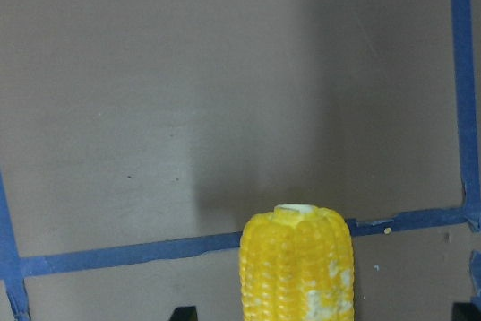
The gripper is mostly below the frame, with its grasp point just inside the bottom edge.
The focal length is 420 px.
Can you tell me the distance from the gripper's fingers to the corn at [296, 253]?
about 26 mm
